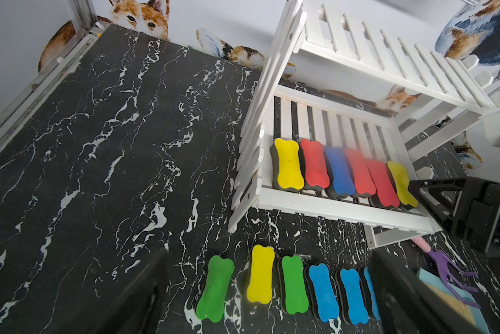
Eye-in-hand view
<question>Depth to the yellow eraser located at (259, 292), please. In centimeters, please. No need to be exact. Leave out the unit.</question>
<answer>31</answer>
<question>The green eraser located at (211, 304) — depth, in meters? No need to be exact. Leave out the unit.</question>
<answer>0.28</answer>
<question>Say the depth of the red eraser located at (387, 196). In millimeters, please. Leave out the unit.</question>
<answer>308</answer>
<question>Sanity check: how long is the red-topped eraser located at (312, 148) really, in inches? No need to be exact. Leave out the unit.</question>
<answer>3</answer>
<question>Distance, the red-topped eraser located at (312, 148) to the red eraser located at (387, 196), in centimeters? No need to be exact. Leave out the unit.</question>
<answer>13</answer>
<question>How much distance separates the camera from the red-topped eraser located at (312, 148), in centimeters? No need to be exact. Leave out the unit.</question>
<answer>31</answer>
